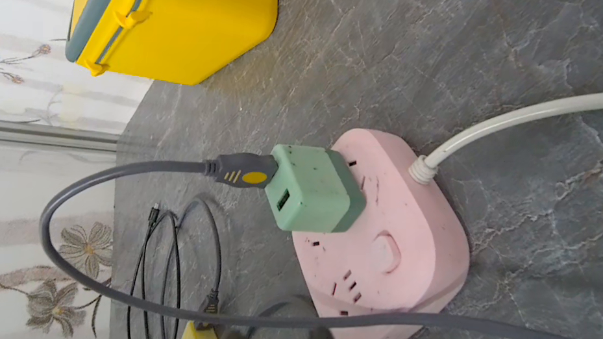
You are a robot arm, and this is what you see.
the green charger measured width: 5.1 cm
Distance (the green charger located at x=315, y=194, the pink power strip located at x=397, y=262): 4.9 cm
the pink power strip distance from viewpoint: 21.0 cm
